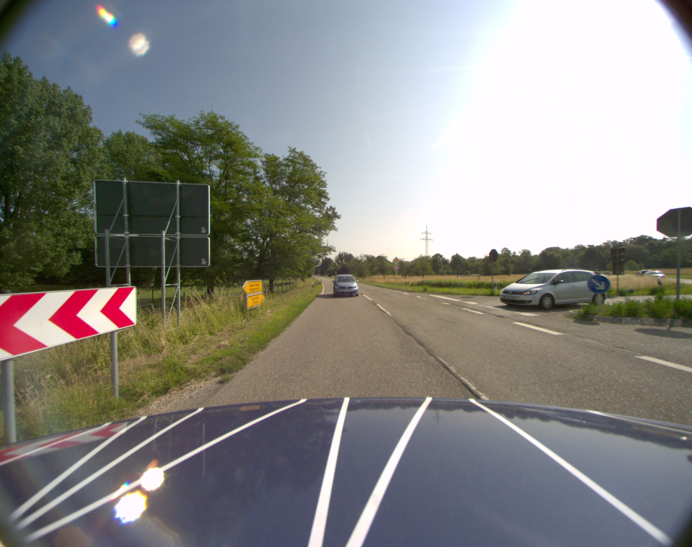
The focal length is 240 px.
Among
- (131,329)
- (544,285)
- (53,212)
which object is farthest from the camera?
(53,212)

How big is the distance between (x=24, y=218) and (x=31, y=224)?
7634 mm

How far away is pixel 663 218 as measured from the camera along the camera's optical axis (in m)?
7.79

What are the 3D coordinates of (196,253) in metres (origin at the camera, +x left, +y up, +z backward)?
(3.53, 0.52, -5.67)

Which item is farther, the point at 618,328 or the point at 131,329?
the point at 618,328

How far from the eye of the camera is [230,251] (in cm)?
2622

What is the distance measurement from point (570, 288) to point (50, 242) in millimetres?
54620

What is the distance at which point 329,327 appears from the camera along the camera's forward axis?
7.70 metres

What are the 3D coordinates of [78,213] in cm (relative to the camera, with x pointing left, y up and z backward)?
(4116, 953, -3719)

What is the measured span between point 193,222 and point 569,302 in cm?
1310

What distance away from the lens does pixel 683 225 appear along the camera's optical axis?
24.5 feet

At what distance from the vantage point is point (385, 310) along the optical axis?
1082cm

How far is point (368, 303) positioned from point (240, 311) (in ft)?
23.5

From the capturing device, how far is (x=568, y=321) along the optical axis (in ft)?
25.3

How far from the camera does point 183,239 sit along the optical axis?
18.4ft

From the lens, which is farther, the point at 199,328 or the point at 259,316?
the point at 259,316

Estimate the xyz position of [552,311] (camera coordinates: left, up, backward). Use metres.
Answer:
(-8.19, -1.39, -9.70)

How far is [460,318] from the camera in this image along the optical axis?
8.63 metres

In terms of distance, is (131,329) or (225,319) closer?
(131,329)

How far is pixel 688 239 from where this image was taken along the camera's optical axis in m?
7.38

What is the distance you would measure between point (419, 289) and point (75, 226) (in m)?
53.1

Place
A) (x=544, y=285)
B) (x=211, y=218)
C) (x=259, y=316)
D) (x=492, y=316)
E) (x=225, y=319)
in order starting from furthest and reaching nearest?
1. (x=211, y=218)
2. (x=544, y=285)
3. (x=259, y=316)
4. (x=492, y=316)
5. (x=225, y=319)

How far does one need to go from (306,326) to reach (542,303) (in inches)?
352
